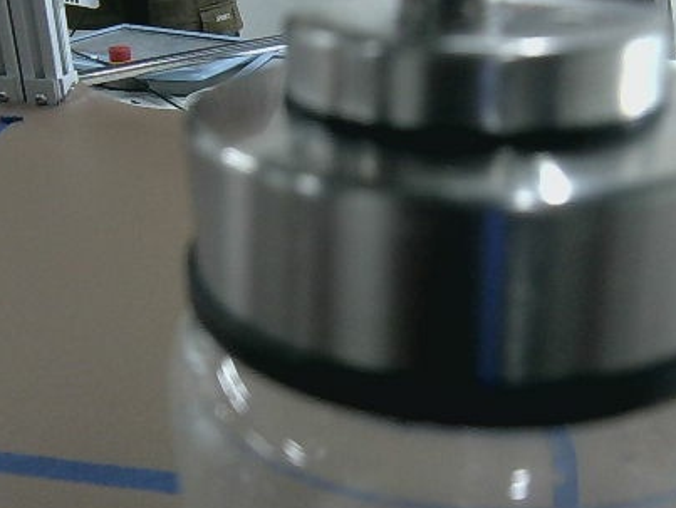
### Does the spot at (395, 17) appear deeper in the image than the spot at (130, 478)? Yes or no?
Yes

### Depth of the spot at (264, 487) from the viewer? (Unit: centimetres) Round it. Just the number.
26

### Is the camera more than 100 cm away from the spot at (123, 173)? Yes or no?
No

### Please report the distance between the lens and the spot at (319, 245). (Unit: centimetres) Round it. Just the number.
30

### Find the distance between the spot at (242, 487) and the camera. (Unit: centimetres) Round it. Just the number.
26

### How far away does the spot at (363, 227) sit from the point where this was shot? (Unit: centimetres) Round it. Just the number.
29

### how far the spot at (363, 227) from the spot at (395, 17)
(Unit: centimetres) Round it. Just the number.
16

